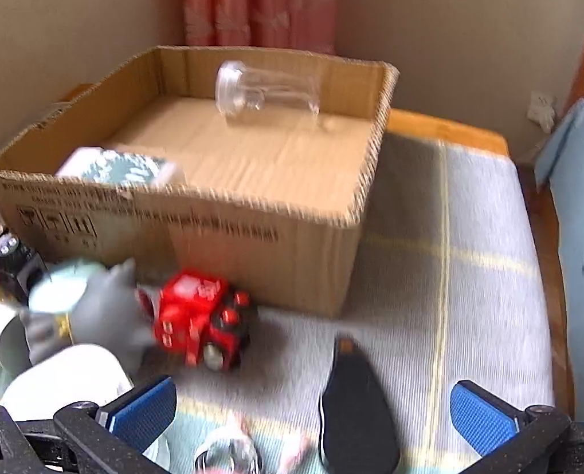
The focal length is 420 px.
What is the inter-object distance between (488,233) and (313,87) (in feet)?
0.707

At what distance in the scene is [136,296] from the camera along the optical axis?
0.220 meters

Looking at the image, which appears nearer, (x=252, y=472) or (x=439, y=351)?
(x=252, y=472)

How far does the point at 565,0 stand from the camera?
92.9 cm

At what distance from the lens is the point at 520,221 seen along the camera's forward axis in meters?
0.328

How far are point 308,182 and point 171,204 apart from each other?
0.137m

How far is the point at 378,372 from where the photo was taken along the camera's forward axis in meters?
0.225

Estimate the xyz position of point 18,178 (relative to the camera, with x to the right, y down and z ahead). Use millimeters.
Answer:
(-172, -41, 227)

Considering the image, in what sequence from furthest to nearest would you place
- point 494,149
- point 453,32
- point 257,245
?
1. point 453,32
2. point 494,149
3. point 257,245

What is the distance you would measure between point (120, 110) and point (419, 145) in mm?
296

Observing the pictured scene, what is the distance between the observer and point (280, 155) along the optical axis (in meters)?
0.355

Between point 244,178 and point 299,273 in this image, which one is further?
point 244,178

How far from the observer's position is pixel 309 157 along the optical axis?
1.166ft

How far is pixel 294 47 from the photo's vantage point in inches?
35.56

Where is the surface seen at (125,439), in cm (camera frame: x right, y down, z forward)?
(-4.3, 4.9, 9.2)

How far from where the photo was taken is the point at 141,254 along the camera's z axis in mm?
247

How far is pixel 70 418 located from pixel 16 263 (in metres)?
0.200

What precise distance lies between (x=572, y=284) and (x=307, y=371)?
82.4 cm

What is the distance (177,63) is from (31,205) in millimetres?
244

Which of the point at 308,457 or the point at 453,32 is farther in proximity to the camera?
the point at 453,32

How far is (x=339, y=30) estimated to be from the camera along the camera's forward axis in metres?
1.246

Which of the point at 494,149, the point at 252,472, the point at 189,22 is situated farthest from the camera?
the point at 189,22

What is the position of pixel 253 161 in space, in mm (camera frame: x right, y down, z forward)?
(-32, -62, 346)
